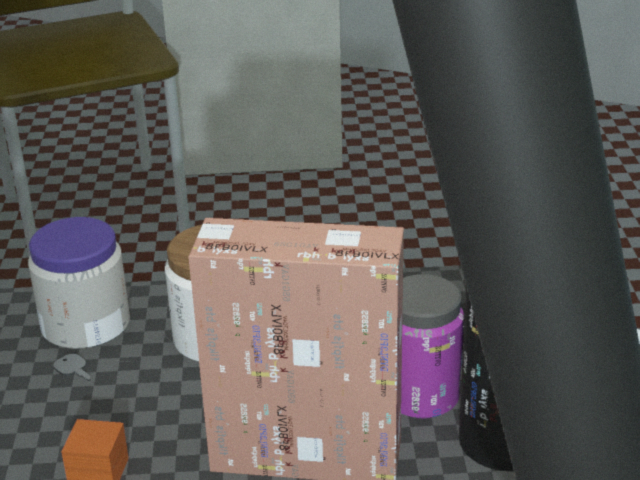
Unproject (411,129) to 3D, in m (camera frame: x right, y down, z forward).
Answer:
(0.270, -0.326, 3.442)

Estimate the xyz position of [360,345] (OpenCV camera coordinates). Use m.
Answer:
(0.029, 0.077, 0.845)

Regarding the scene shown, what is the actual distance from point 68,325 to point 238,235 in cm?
28.0

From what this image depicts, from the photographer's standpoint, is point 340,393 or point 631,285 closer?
point 340,393

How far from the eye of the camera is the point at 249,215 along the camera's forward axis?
3042mm

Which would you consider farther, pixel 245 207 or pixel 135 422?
pixel 245 207

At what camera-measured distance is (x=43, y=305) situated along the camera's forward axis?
105.5 centimetres

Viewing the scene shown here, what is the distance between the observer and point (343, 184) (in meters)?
3.170

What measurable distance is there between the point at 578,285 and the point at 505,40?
0.116 metres

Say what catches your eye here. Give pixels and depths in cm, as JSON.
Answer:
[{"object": "jar", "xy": [78, 282], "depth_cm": 103.1}, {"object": "block", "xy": [95, 451], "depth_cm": 90.0}]

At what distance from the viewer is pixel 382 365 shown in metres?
0.852

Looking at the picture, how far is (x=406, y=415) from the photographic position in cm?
98.1

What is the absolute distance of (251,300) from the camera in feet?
2.747

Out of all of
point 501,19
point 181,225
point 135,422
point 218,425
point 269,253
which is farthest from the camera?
point 181,225

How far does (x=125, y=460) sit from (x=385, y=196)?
87.15 inches

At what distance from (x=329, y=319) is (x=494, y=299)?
0.337 metres

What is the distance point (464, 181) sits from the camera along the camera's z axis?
0.483 m

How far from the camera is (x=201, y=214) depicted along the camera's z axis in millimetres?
3053
